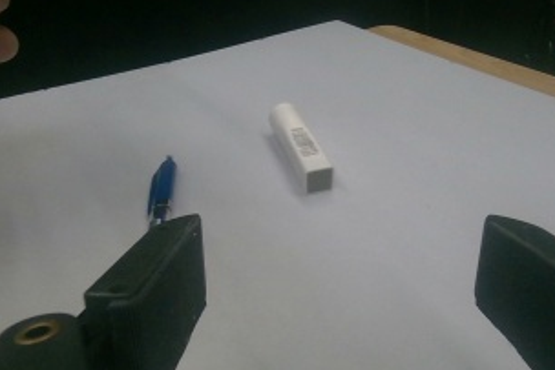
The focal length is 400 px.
Prompt: How wide is the small white eraser at (313, 166) where the fingers would close on it?
Response: approximately 0.8 inches

Prompt: Tell me the distance from the viewpoint to the blue pen at (161, 186).
Response: approximately 10.1 inches

